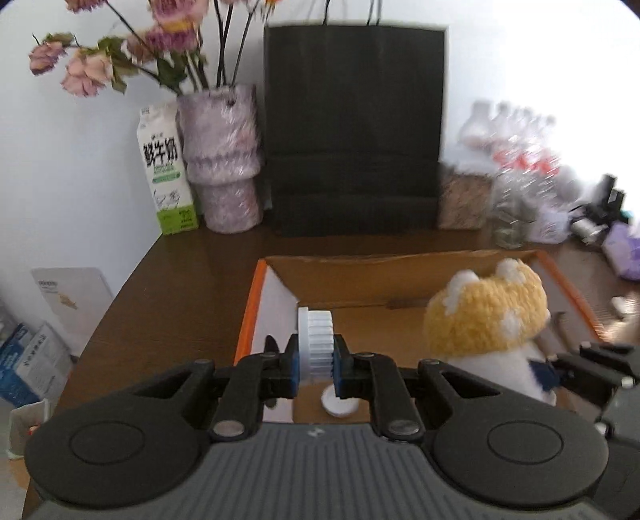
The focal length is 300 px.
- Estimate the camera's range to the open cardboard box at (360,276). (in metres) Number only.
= 0.315
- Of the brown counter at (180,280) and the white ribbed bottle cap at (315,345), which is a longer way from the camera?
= brown counter
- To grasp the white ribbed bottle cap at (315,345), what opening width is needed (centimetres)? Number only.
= 1.6
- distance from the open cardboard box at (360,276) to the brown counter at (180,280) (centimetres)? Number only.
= 25.3
